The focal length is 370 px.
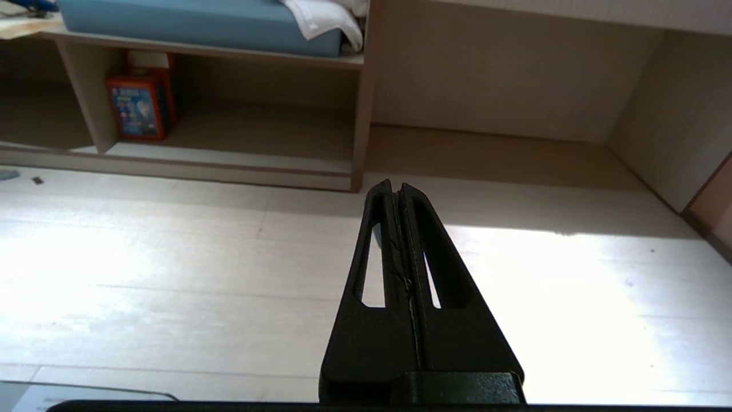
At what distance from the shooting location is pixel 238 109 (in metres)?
1.453

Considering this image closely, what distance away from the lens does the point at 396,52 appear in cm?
148.5

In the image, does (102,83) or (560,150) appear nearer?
(102,83)

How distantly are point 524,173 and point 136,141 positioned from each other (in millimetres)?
1410

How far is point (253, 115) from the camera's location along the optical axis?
143.3cm

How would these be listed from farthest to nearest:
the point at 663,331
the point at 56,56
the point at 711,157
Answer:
1. the point at 56,56
2. the point at 711,157
3. the point at 663,331

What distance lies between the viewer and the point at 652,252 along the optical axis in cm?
115.7

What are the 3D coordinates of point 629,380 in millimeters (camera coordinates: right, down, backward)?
(581, 386, -803)

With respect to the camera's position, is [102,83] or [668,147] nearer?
[102,83]

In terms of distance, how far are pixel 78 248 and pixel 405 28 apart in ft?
4.241

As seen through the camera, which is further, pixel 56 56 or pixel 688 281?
pixel 56 56

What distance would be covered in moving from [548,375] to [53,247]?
4.026 feet

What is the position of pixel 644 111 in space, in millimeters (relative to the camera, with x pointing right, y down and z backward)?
(1157, -392, -1517)

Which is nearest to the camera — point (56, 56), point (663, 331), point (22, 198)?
point (663, 331)

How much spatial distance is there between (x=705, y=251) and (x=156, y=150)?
1821mm

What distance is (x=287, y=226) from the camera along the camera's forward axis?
108.5 cm

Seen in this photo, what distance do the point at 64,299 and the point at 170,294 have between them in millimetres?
220

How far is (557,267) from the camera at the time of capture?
106.3 cm

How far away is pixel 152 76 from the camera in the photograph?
1.167 m

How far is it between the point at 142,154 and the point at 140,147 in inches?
1.41

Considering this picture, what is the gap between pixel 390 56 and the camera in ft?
4.900

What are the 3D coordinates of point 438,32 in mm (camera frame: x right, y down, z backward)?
(283, -679, -1441)

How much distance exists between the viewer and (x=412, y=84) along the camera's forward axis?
1564 millimetres
